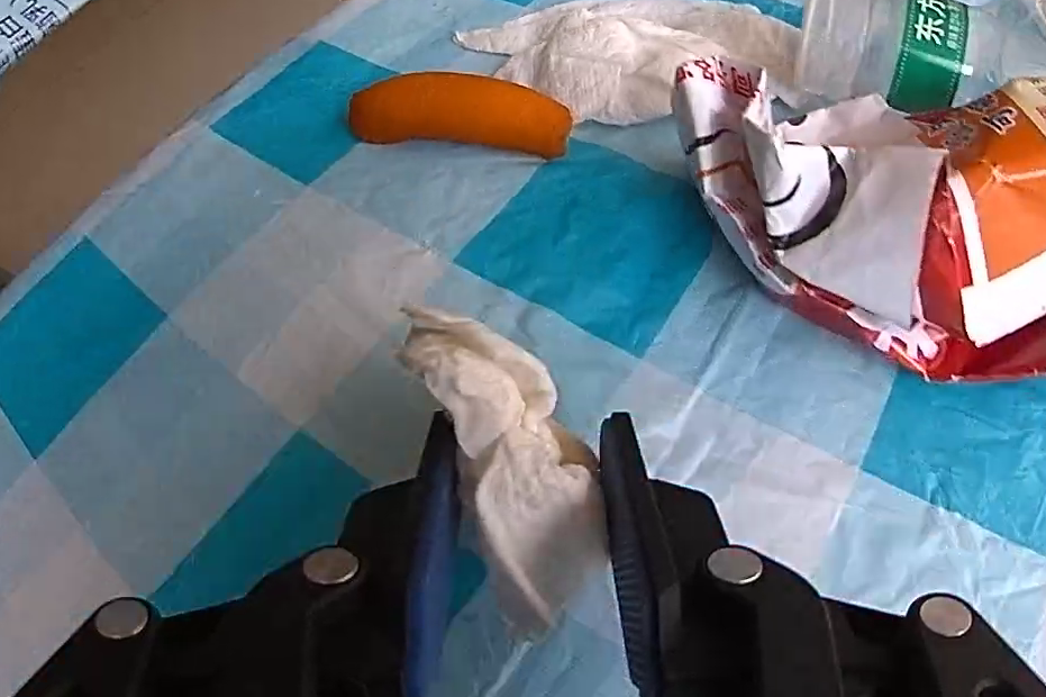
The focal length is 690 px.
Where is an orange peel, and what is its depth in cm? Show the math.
Location: (461, 112)
Edge pixels: (458, 144), (465, 73)
Apparent span = √((465 − 458)² + (144 − 73)²) = 71 px
Physical span ≈ 2.0 cm
Distance = focal length × physical span / apparent span = 690 × 2.0 / 71 = 19.4 cm
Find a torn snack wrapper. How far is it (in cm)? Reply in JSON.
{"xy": [961, 223], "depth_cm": 11.7}
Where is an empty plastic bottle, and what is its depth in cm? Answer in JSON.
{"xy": [927, 43], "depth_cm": 15.6}
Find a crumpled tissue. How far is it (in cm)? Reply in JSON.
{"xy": [523, 470], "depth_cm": 10.7}
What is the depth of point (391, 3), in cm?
25.3
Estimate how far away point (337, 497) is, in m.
0.133
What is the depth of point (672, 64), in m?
0.195
